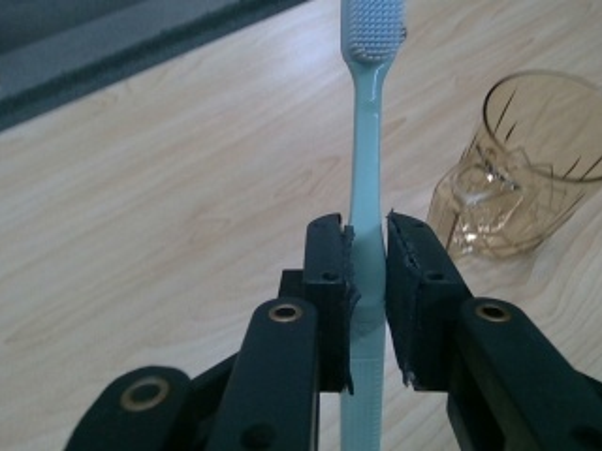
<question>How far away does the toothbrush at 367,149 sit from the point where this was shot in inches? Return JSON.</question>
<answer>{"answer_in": 4.1}</answer>
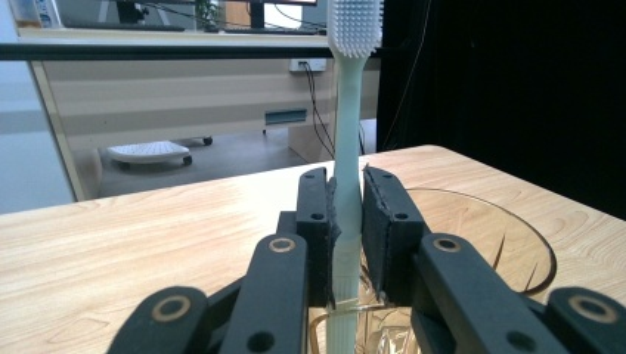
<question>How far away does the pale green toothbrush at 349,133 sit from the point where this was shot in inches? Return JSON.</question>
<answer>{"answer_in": 4.0}</answer>
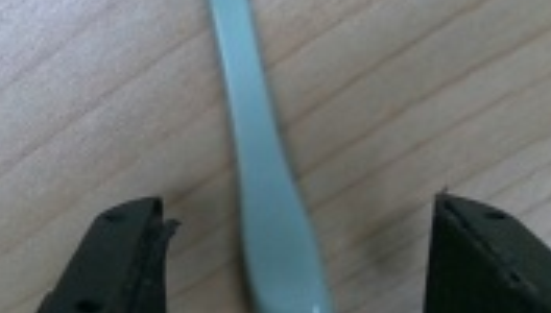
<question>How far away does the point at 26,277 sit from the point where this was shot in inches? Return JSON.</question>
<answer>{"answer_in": 4.4}</answer>
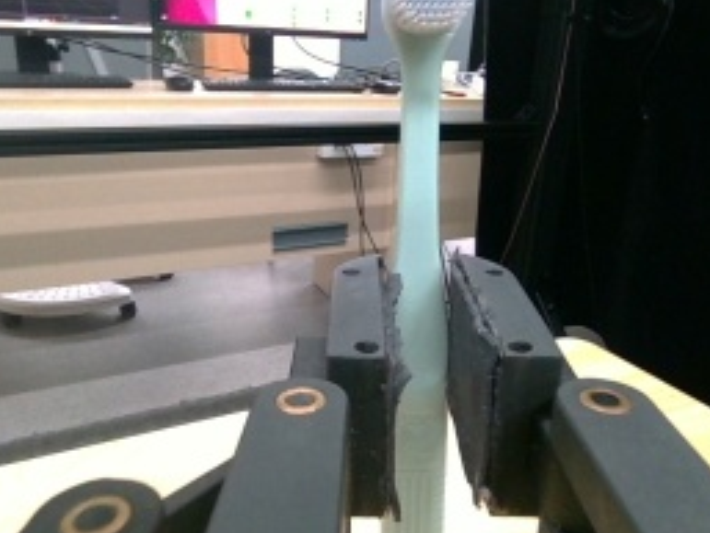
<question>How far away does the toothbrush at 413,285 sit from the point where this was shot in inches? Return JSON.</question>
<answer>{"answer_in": 4.2}</answer>
